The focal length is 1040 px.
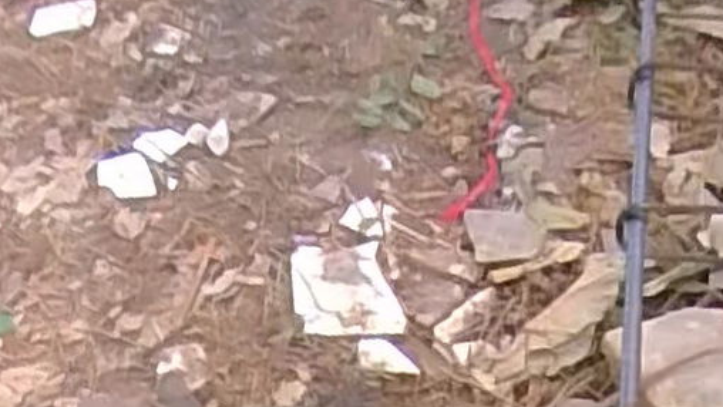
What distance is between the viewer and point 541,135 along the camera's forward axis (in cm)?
101.2

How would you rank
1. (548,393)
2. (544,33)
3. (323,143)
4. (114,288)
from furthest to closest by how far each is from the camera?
(544,33)
(323,143)
(114,288)
(548,393)

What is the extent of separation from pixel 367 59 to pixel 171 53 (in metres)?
0.216

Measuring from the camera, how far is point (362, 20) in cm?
114.9

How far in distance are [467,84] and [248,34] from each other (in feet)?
0.821

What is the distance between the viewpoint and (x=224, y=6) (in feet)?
3.848

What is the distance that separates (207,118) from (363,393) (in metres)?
0.365

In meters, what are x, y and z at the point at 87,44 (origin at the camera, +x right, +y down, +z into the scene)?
(-0.297, -0.172, 1.118)

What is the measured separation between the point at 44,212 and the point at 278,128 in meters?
0.235

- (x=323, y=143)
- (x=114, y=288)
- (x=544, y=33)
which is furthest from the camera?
(x=544, y=33)

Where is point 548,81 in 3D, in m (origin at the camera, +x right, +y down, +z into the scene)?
(0.188, -0.122, 1.052)

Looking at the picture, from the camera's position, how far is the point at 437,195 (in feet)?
3.128

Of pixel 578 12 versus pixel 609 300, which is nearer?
pixel 609 300

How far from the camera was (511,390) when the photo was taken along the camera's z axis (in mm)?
802

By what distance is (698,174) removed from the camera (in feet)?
3.129

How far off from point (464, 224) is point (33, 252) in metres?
0.381

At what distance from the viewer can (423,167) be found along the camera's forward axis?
0.985 m

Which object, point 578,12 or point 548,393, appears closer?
point 548,393

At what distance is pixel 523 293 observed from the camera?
86.2 centimetres

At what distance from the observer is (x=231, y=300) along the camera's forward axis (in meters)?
0.850

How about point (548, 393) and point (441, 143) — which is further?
point (441, 143)

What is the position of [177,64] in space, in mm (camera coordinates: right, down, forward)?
(-197, -149, 1107)

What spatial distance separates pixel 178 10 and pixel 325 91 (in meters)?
0.228
